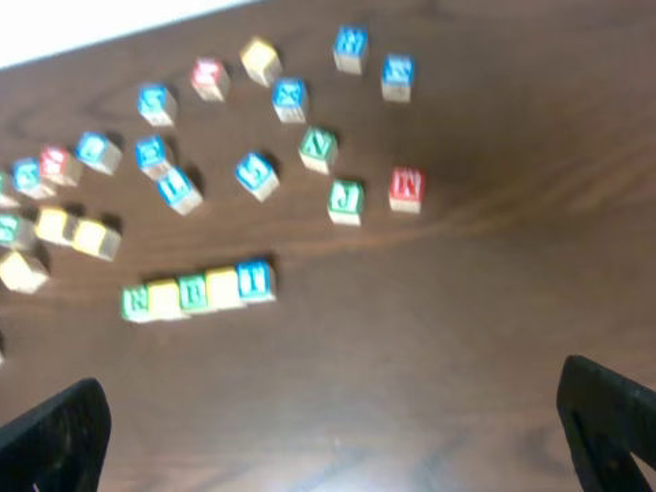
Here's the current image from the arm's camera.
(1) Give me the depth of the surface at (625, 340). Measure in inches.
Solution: 15.2 in.
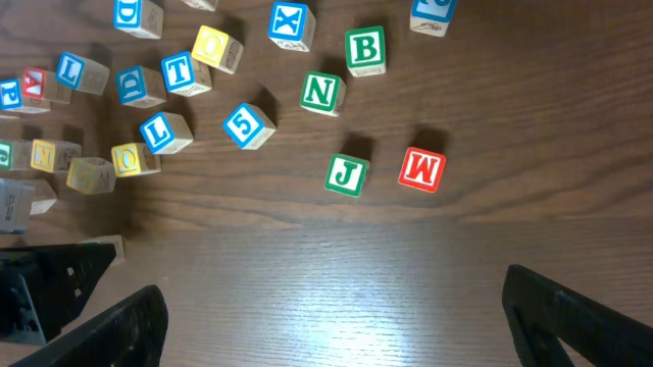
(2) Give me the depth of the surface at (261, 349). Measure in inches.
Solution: 13.2 in.
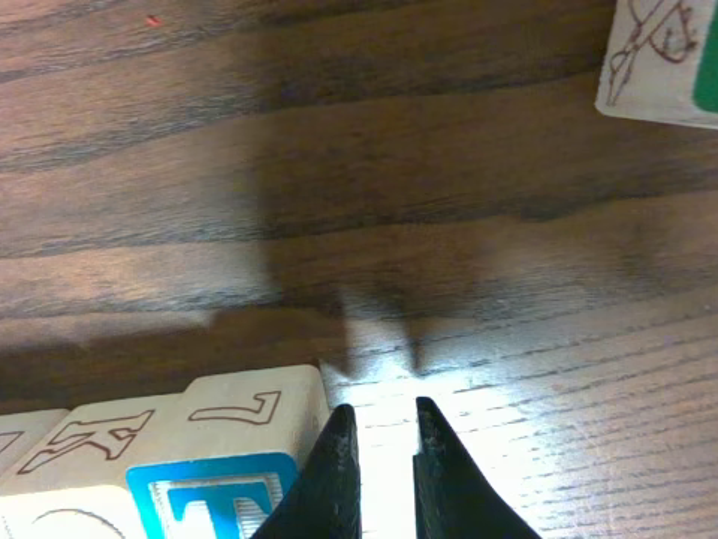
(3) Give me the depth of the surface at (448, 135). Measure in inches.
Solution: 3.7 in.
